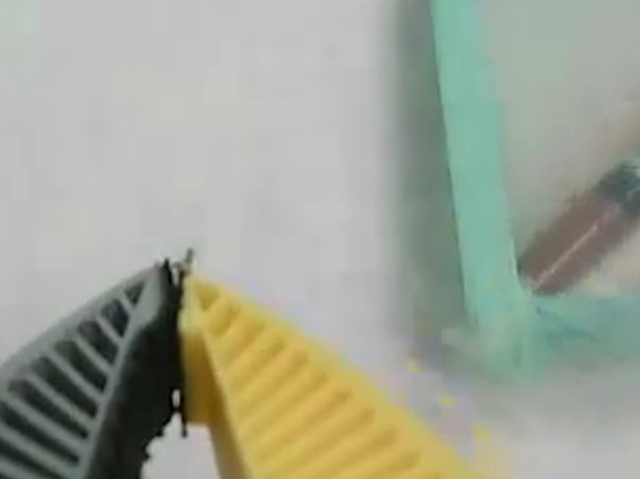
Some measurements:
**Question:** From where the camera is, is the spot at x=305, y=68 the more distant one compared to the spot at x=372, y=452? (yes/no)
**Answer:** Yes

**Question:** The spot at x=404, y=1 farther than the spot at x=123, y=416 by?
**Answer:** 5.0 in

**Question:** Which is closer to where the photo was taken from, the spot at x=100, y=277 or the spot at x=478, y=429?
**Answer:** The spot at x=478, y=429

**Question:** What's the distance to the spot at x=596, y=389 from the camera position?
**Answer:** 7.1 in

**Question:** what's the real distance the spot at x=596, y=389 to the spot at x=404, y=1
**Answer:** 4.2 in

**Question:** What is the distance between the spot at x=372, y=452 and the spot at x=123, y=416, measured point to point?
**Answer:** 1.1 in

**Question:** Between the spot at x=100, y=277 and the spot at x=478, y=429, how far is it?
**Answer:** 3.4 in

